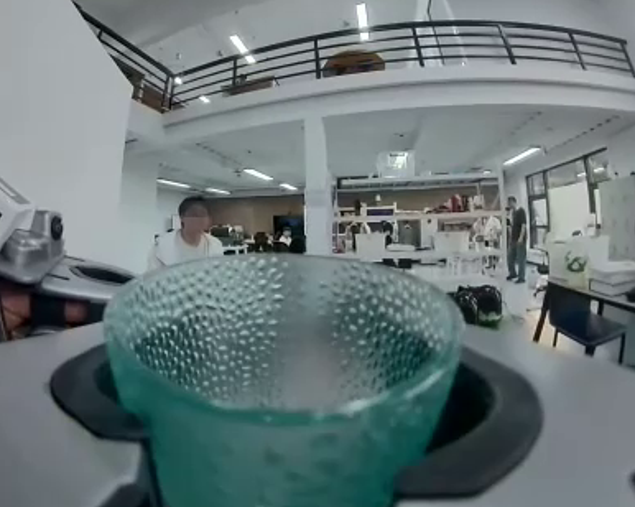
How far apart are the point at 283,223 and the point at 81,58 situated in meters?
7.531

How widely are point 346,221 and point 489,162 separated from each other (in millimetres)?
4655

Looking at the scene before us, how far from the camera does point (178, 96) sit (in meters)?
3.340

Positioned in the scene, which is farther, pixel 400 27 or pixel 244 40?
pixel 244 40

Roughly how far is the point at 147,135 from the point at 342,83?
2.901m

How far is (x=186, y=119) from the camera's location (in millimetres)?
2949

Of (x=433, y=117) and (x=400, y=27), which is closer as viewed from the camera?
(x=400, y=27)

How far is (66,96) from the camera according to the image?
717 millimetres

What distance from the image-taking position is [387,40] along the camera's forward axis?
2.468 m

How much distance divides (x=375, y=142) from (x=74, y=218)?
442.9 cm

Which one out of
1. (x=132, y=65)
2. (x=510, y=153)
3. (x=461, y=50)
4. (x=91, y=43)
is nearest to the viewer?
(x=91, y=43)

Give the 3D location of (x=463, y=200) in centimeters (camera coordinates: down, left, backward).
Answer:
(-53.2, -163.6, -259.7)

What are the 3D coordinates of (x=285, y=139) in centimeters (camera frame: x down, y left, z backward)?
(-189.2, 50.8, -381.7)

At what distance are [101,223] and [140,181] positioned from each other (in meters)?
4.184

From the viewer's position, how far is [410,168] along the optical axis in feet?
8.632

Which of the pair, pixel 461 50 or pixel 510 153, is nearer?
pixel 461 50

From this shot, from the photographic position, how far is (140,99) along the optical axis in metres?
2.870

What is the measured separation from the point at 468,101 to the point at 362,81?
3.963 feet

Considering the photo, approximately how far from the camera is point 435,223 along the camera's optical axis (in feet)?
23.971

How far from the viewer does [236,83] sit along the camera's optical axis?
3.038 meters

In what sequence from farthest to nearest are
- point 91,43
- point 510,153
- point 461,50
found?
point 510,153 → point 461,50 → point 91,43

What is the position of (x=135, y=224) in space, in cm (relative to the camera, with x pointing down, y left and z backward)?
(-45.8, 377.0, -437.2)

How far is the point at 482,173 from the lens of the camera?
245.9 cm
